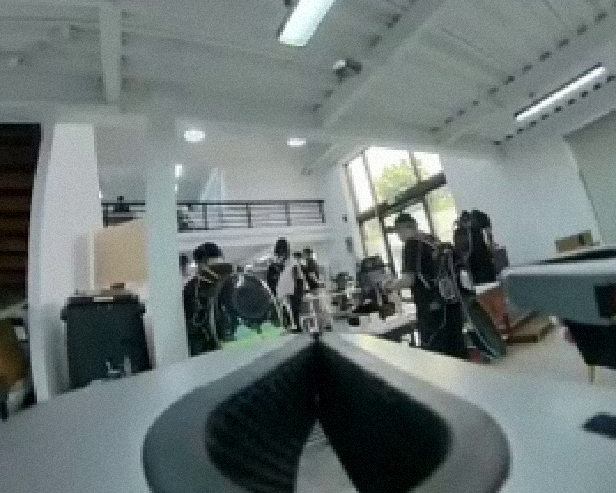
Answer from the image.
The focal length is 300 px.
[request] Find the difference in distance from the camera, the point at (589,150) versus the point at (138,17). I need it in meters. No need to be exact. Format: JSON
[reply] {"value_m": 1.9}
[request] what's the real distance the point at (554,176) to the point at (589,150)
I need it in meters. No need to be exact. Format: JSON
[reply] {"value_m": 0.6}
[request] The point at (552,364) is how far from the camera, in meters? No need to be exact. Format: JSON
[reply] {"value_m": 2.2}
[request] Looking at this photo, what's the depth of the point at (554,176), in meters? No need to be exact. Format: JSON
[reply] {"value_m": 3.7}
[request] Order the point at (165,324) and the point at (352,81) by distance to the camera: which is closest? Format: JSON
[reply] {"value": "point at (165,324)"}
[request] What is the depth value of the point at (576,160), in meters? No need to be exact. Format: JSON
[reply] {"value_m": 3.4}
